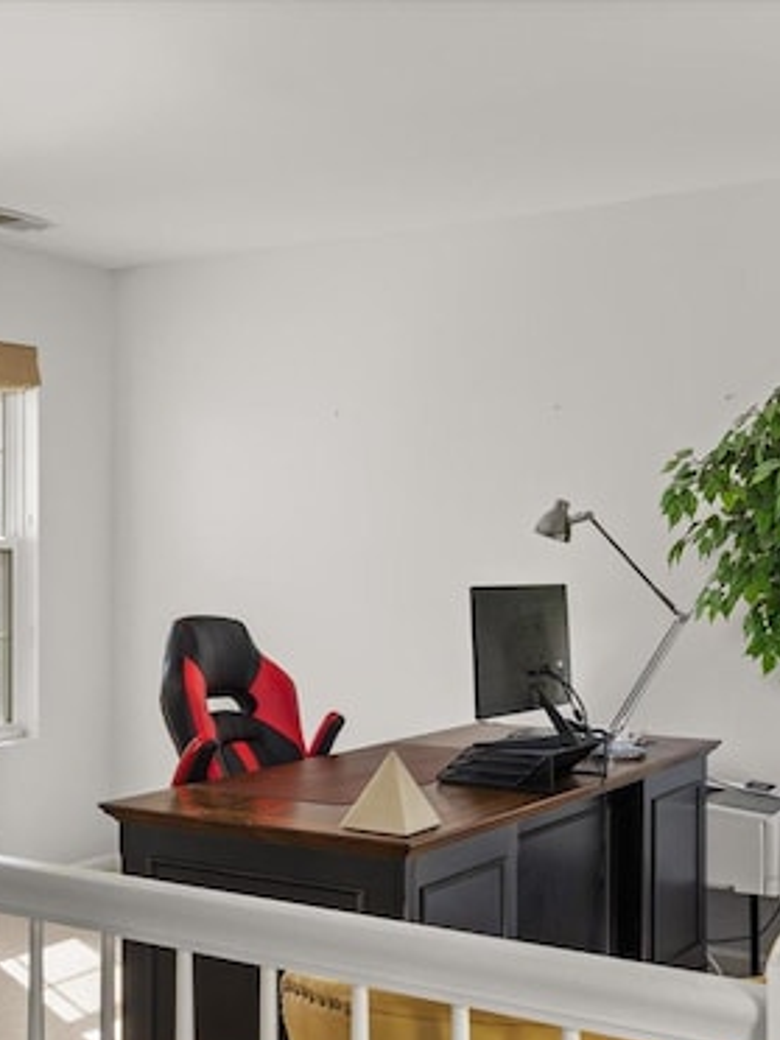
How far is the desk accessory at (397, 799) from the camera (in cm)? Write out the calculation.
Endpoints: (396, 751), (343, 829)
Physical size ≈ 17.8 cm
Size in pixels = √((396 - 343)² + (829 - 751)²) = 94 px
Focal length ≈ 1490 px
Distance from the camera = focal length · physical size / size in pixels = 1490 · 17.8 / 94 = 282.1 cm
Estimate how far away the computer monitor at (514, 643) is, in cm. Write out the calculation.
Endpoints: (519, 584), (519, 714)
Physical size ≈ 34.1 cm
Size in pixels = 714 - 584 = 130 px
Distance from the camera = focal length · physical size / size in pixels = 1490 · 34.1 / 130 = 390.8 cm
